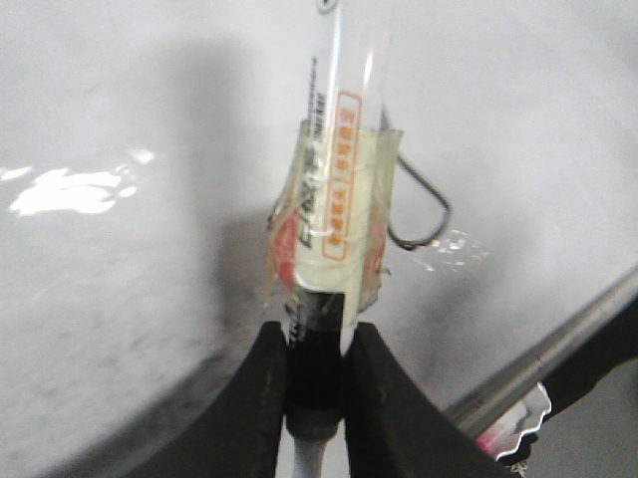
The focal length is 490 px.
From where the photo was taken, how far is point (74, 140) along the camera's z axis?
4.07 inches

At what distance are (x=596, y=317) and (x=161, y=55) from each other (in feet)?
1.064

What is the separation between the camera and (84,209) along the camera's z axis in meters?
0.106

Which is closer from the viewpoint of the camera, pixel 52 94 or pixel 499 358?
pixel 52 94

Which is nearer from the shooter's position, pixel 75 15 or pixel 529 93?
pixel 75 15

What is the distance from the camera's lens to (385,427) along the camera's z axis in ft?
0.239

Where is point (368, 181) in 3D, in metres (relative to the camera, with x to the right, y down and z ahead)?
(0.010, -0.008, 0.100)

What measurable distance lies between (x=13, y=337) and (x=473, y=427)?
0.644 feet

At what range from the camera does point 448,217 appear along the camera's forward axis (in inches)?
7.95

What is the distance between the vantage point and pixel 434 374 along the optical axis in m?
0.209

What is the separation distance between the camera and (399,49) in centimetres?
17.1

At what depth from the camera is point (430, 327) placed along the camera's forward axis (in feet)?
0.665

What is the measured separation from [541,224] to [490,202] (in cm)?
5.7

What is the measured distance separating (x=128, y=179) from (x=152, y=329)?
3.7 cm

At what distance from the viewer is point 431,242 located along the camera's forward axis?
19.6cm

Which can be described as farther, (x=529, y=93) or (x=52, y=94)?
(x=529, y=93)

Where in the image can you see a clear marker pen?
[334, 190]

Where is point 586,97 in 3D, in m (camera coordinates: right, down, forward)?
(0.154, -0.071, 0.287)
